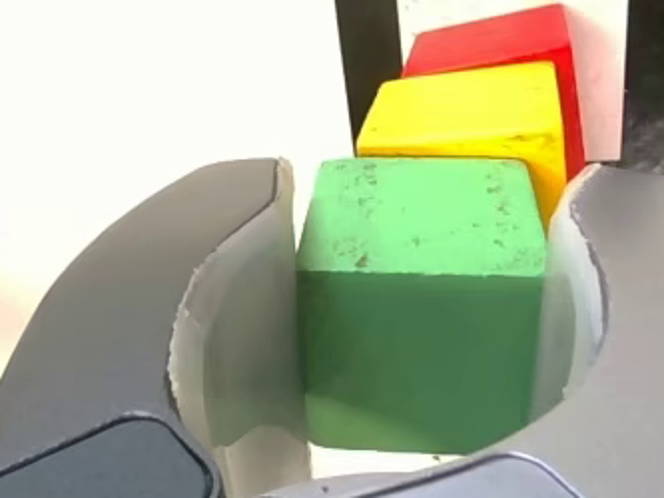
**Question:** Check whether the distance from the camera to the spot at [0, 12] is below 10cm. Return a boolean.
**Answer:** false

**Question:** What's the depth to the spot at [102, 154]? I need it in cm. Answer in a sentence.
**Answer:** It's roughly 26.8cm from the lens.

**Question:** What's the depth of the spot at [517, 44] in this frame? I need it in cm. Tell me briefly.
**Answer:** Roughly 19.0cm.

